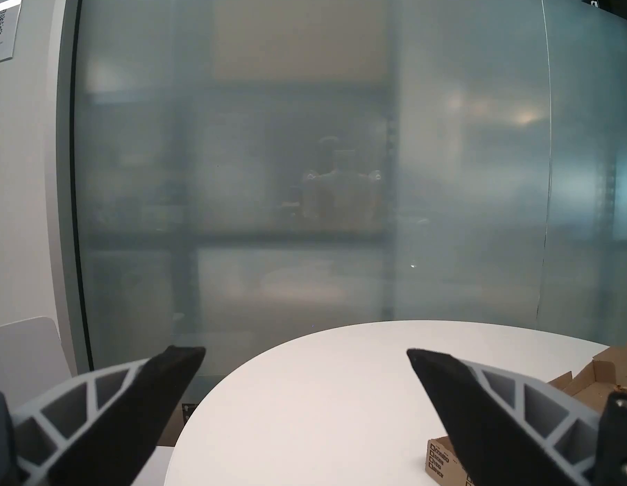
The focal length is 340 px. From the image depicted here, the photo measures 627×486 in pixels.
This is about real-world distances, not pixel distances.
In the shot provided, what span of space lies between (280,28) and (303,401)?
2.917ft

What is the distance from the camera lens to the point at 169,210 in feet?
2.943

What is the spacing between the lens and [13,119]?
0.782m

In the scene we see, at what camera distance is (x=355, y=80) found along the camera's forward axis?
0.883 metres

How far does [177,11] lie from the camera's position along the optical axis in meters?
0.843

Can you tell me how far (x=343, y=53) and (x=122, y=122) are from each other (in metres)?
0.615

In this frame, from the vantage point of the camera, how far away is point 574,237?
0.946 meters

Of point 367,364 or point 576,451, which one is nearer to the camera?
point 576,451

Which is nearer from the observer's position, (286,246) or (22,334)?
(22,334)

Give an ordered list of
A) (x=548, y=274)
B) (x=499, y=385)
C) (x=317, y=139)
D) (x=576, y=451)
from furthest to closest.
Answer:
(x=548, y=274) → (x=317, y=139) → (x=499, y=385) → (x=576, y=451)

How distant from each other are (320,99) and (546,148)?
25.86 inches

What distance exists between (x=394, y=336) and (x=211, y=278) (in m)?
0.511

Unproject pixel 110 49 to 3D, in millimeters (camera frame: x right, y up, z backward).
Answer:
(-552, 535, -841)

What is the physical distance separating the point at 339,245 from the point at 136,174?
58.5 cm

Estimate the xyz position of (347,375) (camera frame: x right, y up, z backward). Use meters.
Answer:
(0.061, -0.231, -0.575)

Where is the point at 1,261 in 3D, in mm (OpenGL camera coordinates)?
(-886, -41, -819)

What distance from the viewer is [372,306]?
950 mm

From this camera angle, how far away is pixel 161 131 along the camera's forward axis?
2.866 feet

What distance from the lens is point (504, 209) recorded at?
36.69 inches

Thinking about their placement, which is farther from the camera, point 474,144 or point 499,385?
point 474,144

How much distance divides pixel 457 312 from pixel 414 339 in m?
0.285

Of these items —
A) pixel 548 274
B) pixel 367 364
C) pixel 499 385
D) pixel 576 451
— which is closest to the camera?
pixel 576 451

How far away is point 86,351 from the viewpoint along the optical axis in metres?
0.904
